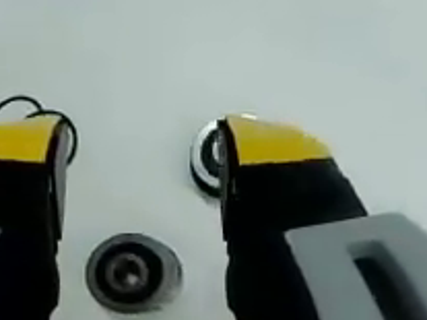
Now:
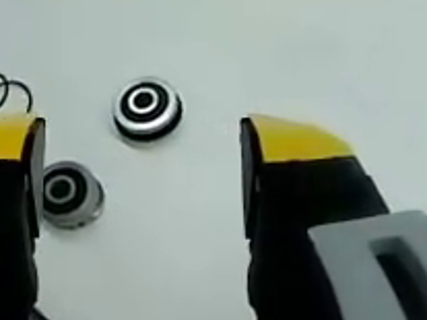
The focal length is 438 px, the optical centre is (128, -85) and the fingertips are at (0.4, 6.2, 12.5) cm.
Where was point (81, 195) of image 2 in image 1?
[155, 281]
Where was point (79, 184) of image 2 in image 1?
[152, 268]
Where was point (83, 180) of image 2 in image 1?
[158, 262]
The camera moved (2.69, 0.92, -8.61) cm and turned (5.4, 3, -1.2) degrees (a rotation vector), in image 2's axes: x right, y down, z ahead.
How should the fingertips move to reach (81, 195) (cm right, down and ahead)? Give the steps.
Match in image 1: (155, 281)
Lens distortion: too large to triangulate
Depth by eye ≈ 20.9 cm
Right of the camera ≈ -2.7 cm
Down from the camera ≈ 15.8 cm
From the fingertips = (right, down, depth) − fingertips = (-2.7, 15.8, 20.9) − (0.4, 6.2, 12.5) = (-3.1, 9.6, 8.4) cm
If I closed now, would that point be between the fingertips? no
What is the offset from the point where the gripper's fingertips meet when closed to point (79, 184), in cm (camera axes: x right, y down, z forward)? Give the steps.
Match in image 1: (152, 268)
Lens distortion: too large to triangulate
Depth by eye ≈ 21.5 cm
Right of the camera ≈ -2.8 cm
Down from the camera ≈ 15.4 cm
From the fingertips = (right, down, depth) − fingertips = (-2.8, 15.4, 21.5) − (0.4, 6.2, 12.5) = (-3.2, 9.2, 9.0) cm
If I closed now, would that point be between the fingertips? no
